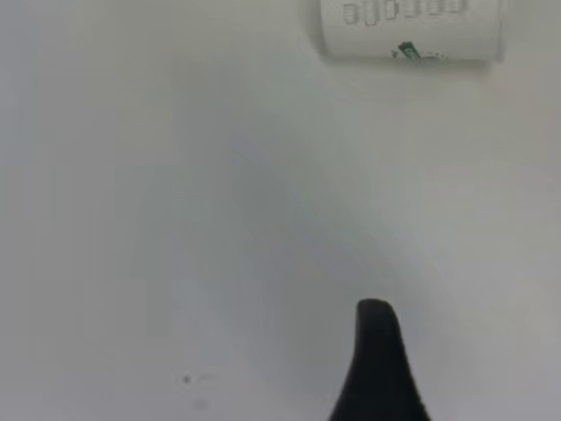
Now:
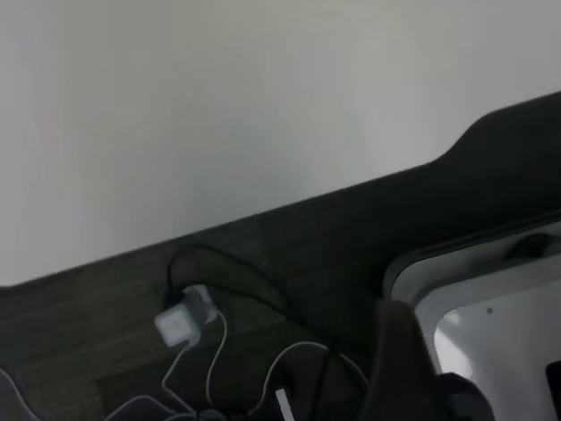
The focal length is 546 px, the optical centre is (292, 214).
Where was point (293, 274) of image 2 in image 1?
out of view
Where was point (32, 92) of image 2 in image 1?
out of view
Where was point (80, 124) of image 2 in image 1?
out of view
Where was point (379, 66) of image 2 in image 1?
out of view
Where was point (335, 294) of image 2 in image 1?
out of view
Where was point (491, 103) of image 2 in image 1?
out of view
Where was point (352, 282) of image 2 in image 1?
out of view
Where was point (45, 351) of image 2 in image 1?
out of view
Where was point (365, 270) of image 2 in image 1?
out of view
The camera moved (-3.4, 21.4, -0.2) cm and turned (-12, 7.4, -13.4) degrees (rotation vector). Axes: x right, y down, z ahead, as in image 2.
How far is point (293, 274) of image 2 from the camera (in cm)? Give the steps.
Same point in image 1: out of view, so can't triangulate
Depth by eye ≈ 138.1 cm
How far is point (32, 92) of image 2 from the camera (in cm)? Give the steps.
Same point in image 1: out of view, so can't triangulate
Depth by eye ≈ 45.8 cm
